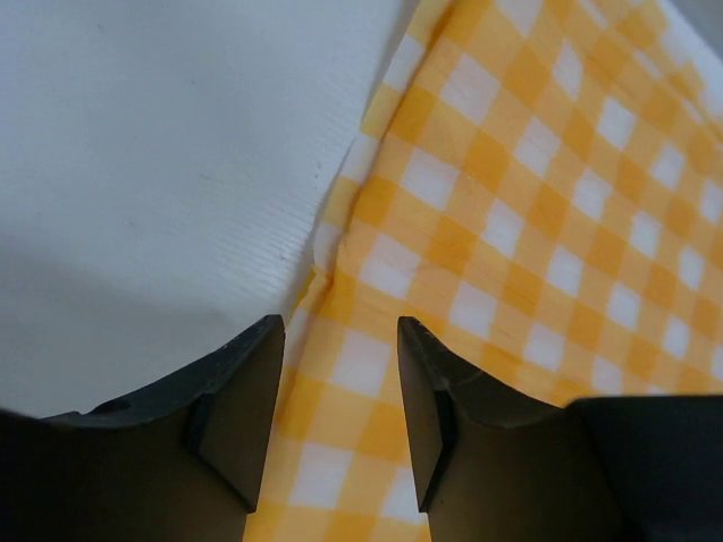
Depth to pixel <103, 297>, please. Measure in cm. Around 17.0 centimeters.
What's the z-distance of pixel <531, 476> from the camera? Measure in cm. Around 5.0 centimeters.
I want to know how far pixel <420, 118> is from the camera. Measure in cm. Around 21.2 centimeters.
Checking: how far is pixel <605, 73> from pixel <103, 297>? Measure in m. Around 0.284 meters.
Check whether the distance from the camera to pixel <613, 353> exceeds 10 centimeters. Yes.
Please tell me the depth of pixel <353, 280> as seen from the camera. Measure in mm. Around 198 millimeters.
